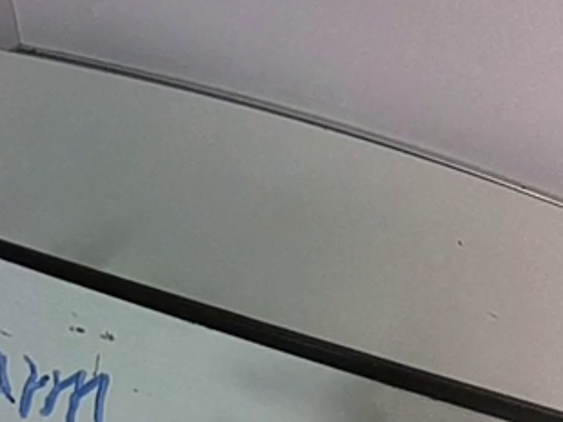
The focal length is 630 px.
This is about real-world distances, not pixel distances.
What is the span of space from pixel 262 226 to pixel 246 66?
247 mm

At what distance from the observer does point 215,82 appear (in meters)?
0.721

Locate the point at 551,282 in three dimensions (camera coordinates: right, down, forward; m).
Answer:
(0.221, 0.054, 0.479)

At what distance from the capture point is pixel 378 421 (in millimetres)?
174

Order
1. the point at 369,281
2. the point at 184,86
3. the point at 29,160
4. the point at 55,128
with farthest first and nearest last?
the point at 184,86
the point at 55,128
the point at 29,160
the point at 369,281

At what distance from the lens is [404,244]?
1.655 ft

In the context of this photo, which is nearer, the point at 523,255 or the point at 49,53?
the point at 523,255

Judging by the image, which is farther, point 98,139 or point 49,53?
point 49,53

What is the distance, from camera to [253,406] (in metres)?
0.182

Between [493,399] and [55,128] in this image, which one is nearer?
[493,399]

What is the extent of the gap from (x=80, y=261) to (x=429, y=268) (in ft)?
0.904

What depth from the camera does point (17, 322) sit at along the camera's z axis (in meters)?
0.198

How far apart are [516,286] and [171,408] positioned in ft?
1.184

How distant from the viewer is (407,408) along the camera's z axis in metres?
0.172

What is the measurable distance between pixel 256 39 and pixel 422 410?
551mm

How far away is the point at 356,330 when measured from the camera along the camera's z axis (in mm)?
435

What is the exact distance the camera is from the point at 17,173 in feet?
1.844

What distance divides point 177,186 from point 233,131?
10.2cm

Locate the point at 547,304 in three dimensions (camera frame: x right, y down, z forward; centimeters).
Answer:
(21.1, 6.8, 46.1)

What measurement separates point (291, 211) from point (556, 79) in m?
0.275

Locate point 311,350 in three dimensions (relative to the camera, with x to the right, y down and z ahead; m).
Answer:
(0.009, 0.039, 0.177)

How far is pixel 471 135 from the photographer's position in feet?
1.999

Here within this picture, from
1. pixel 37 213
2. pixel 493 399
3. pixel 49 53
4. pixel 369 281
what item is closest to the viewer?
pixel 493 399
